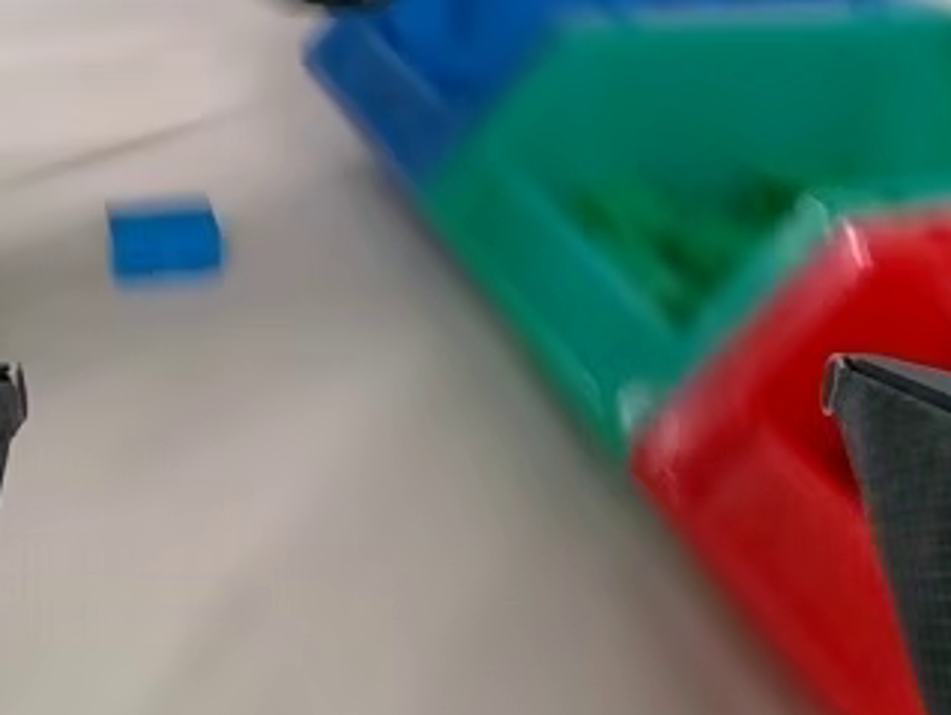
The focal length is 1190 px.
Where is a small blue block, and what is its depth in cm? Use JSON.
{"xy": [162, 237], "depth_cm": 34.3}
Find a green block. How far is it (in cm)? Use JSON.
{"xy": [653, 192], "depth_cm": 34.6}
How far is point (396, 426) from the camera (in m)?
0.287
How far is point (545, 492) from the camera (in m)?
0.268
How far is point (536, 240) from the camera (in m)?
0.293
